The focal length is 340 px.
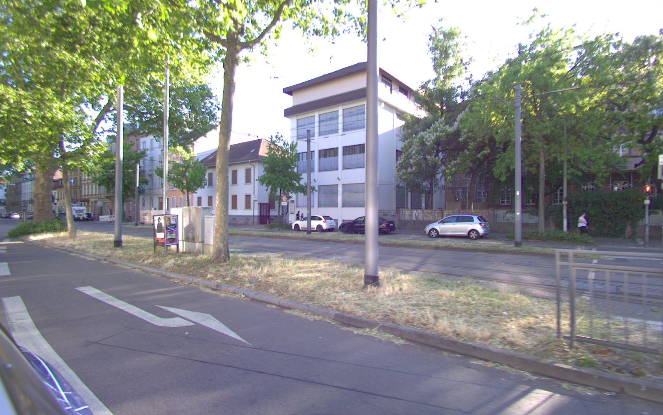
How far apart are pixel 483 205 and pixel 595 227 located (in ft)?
64.4

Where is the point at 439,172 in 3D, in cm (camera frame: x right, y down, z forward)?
(866, -253, 2628)

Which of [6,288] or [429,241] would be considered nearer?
[6,288]

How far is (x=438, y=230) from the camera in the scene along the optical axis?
23.1 m

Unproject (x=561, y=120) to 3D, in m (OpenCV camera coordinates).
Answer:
(13.82, -4.88, 20.22)

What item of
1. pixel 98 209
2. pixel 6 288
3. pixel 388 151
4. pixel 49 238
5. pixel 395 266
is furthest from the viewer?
pixel 98 209

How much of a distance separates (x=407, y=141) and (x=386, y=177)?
451 cm

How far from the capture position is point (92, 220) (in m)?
66.0

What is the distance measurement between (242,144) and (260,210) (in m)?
20.6

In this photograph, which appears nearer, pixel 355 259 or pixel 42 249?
pixel 355 259

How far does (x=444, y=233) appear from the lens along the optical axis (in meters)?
22.9

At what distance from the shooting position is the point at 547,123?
1872 centimetres

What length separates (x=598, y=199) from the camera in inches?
846

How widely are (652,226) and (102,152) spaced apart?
29690 mm

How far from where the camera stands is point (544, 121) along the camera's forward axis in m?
18.7

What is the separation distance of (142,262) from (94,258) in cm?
273

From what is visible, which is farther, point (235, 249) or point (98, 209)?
point (98, 209)

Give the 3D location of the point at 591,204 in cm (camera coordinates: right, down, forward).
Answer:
(1694, -8, 2198)

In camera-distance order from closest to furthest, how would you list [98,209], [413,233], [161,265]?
[161,265] < [413,233] < [98,209]

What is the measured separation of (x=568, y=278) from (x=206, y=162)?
51637mm

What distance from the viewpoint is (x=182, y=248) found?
1147 centimetres

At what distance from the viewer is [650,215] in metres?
17.1

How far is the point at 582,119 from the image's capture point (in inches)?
800
